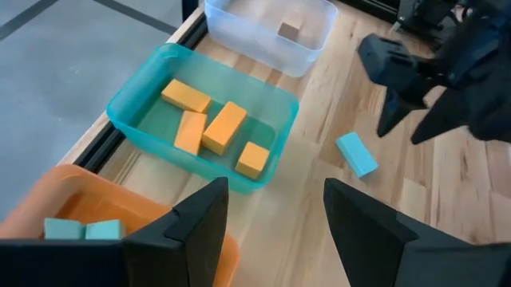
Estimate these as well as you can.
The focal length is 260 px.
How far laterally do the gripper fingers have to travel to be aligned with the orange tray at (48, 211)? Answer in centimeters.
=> left 20.9 cm
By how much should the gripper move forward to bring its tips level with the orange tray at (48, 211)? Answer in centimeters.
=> ~10.9 cm
